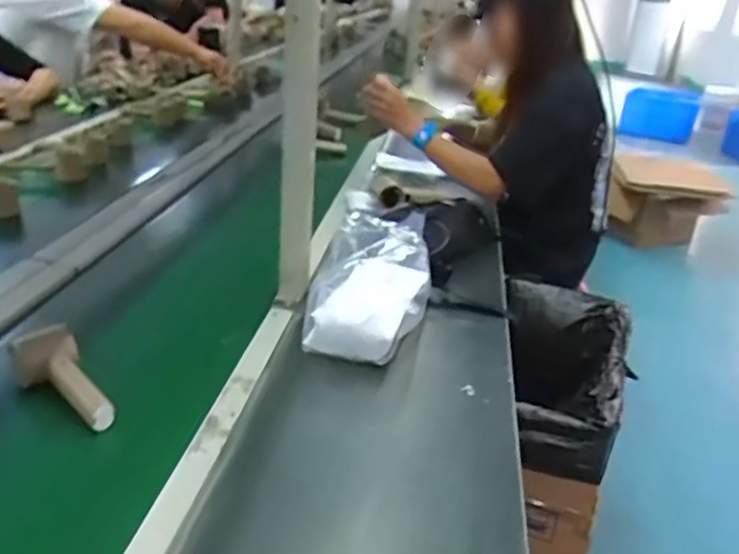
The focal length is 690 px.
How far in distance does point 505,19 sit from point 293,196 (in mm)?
812

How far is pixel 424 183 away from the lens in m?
1.624

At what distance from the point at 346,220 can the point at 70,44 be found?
55.91 inches

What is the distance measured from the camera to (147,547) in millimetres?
595

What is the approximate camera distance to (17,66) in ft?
5.971

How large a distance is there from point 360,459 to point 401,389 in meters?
0.147

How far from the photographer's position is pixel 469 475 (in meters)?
0.751

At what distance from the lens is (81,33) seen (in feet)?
6.284

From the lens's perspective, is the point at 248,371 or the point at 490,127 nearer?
the point at 248,371

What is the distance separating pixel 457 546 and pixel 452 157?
874 mm

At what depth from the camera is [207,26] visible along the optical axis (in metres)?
2.387

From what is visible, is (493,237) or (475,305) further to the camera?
(493,237)

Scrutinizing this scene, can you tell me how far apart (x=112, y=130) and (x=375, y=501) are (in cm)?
115.4

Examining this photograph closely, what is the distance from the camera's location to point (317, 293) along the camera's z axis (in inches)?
33.93

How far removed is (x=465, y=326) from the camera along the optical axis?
1.000 meters

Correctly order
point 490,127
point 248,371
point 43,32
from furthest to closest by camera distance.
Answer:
1. point 43,32
2. point 490,127
3. point 248,371

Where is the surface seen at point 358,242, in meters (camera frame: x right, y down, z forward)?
(-0.017, -0.054, 1.078)

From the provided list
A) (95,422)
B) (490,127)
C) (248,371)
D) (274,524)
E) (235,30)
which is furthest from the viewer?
(235,30)

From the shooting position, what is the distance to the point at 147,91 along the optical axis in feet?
6.148

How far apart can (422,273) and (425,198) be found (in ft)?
0.945

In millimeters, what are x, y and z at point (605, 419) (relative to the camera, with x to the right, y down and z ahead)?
(366, 221, 1063)

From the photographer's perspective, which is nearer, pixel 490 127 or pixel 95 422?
pixel 95 422

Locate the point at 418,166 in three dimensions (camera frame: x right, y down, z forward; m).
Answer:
(0.112, -0.254, 1.579)
